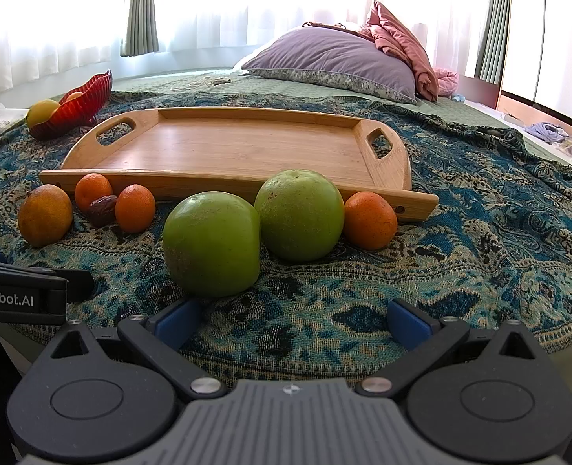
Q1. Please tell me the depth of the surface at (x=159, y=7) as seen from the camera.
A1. 131.5 cm

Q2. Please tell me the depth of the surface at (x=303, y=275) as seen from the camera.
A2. 16.4 cm

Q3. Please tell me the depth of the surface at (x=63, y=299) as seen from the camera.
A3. 8.0 cm

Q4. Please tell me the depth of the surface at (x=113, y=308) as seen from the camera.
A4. 13.4 cm

